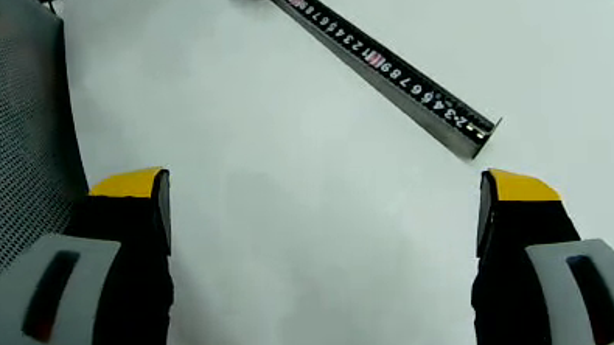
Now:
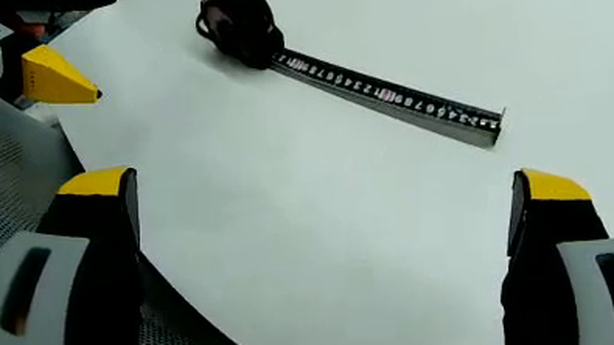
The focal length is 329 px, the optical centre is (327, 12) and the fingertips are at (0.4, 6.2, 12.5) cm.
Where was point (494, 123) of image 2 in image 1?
[483, 133]
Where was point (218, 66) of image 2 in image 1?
out of view
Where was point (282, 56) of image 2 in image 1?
out of view
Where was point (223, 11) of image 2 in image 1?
out of view
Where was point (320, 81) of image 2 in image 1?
[313, 24]
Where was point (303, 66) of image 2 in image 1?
[302, 4]
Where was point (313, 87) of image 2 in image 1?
[303, 29]
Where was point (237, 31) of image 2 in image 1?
out of view
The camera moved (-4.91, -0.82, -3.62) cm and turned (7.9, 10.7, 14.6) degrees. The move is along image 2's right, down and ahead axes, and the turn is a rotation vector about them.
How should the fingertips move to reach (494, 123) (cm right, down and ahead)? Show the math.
In image 1: (483, 133)
Lens distortion: too large to triangulate
Estimated depth ≈ 23.0 cm
Right of the camera ≈ 13.4 cm
Down from the camera ≈ 9.0 cm
From the fingertips = (right, down, depth) - fingertips = (13.4, 9.0, 23.0) - (0.4, 6.2, 12.5) = (13.0, 2.8, 10.5) cm
Is that point where the fingertips would close? no
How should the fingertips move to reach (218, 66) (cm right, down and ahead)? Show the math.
In image 1: out of view, so can't triangulate
Estimated depth ≈ 34.6 cm
Right of the camera ≈ -12.0 cm
Down from the camera ≈ 5.9 cm
From the fingertips = (right, down, depth) - fingertips = (-12.0, 5.9, 34.6) - (0.4, 6.2, 12.5) = (-12.4, -0.3, 22.1) cm
Is that point where the fingertips would close? no
